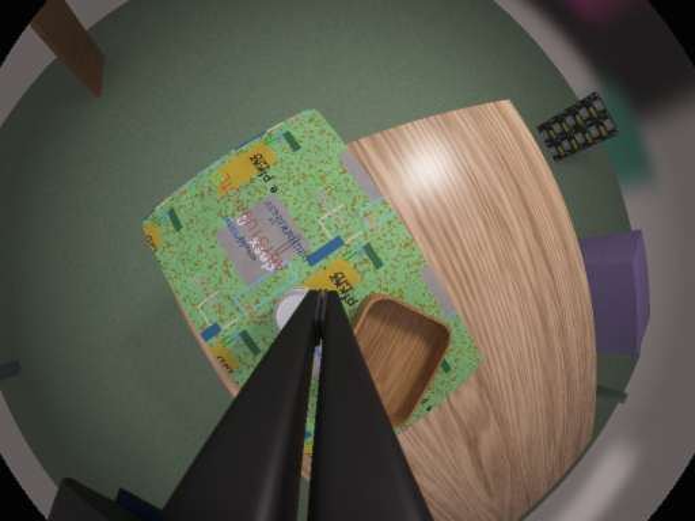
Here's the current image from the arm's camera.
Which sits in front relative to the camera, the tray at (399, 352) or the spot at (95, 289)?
tray at (399, 352)

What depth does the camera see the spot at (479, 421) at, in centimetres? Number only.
42.0

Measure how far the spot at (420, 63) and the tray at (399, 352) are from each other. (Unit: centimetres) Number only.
196.6

